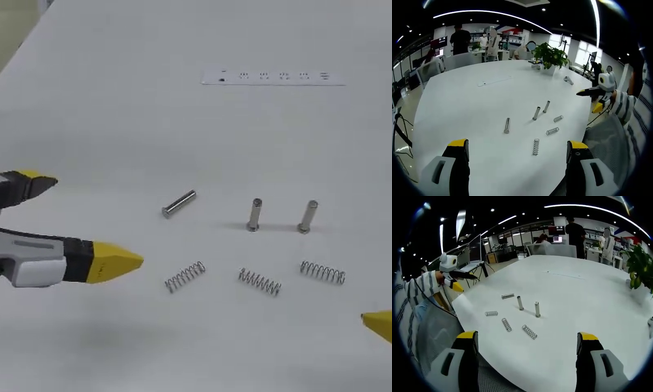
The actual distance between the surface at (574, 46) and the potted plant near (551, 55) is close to 542.5 cm.
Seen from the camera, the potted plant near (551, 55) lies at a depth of 68.9 cm.
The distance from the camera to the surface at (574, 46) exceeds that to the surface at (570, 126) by 350.2 cm.
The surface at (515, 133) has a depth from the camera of 26.6 cm.
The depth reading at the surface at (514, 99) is 41.1 cm.
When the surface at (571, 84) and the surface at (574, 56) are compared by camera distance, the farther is the surface at (574, 56).
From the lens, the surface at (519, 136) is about 25.9 cm away.
